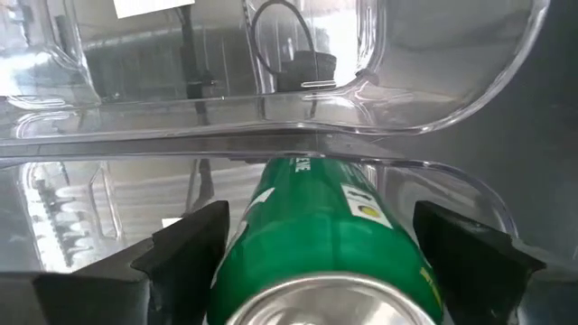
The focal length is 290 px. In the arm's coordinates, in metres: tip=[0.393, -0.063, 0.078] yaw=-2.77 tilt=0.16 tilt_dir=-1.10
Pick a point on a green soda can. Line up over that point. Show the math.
Green soda can: at (325, 253)
Where the gripper would land: (322, 212)
Error right in the image ≈ -0.002 m
Error up in the image ≈ 0.007 m (as if seen from straight overhead; perspective puts the point's pixel below the landing spot)
Image right, in the arm's axes = (cos(yaw), sin(yaw)) = (cos(-2.77), sin(-2.77)) = (-0.932, -0.363)
Image up, in the arm's axes = (-sin(yaw), cos(yaw)) = (0.363, -0.932)
Move = error right * image right + error up * image up = -0.002 * (-0.932, -0.363) + 0.007 * (0.363, -0.932) = (0.004, -0.006) m
Goal = tip + move = (0.393, -0.063) + (0.004, -0.006) = (0.397, -0.069) m
Length of the move = sqrt(0.004^2 + (-0.006)^2) = 0.007 m
Lined up already (within 0.02 m)? 0.007 < 0.02, so yes
